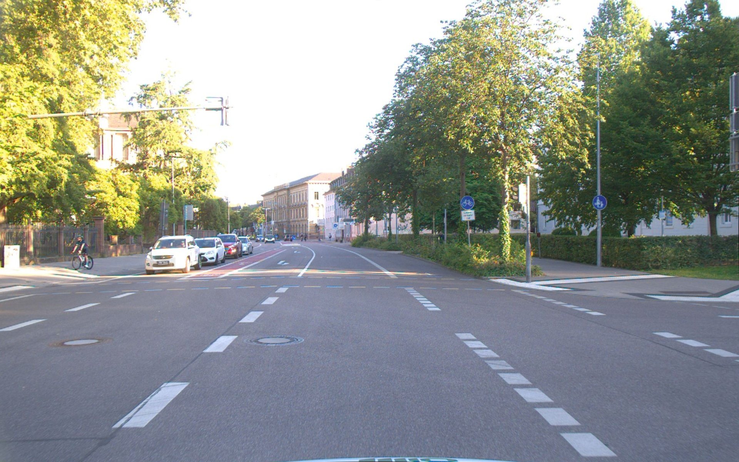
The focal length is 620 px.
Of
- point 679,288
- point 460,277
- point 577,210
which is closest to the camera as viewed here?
point 679,288

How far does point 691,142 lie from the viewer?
2418 cm

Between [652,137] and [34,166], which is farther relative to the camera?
[34,166]

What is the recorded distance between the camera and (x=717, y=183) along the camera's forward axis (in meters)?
23.5

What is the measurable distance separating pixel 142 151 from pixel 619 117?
6332 cm

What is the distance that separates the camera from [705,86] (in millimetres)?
24469

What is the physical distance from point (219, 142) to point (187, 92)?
6.67 metres

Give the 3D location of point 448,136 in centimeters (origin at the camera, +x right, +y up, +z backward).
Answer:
(246, 294, -2103)

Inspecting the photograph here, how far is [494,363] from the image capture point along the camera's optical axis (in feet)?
24.3

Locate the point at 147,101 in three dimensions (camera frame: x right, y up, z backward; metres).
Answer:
(-28.45, 15.04, -77.75)

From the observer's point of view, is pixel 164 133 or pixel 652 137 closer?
pixel 652 137

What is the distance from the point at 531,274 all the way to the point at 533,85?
20.4 ft

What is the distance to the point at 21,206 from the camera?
132 ft

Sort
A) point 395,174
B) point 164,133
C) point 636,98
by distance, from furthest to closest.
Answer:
1. point 164,133
2. point 395,174
3. point 636,98

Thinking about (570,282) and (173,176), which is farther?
(173,176)

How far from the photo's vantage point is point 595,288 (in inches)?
706

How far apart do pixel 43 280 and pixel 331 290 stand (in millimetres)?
14849

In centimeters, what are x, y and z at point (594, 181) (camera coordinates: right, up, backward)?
(1111, 224, -3160)

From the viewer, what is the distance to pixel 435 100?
955 inches

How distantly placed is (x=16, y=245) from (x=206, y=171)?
3868 centimetres

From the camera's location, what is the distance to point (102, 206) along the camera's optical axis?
4548cm

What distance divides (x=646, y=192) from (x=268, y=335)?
21198 mm

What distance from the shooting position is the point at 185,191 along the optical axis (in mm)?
75245
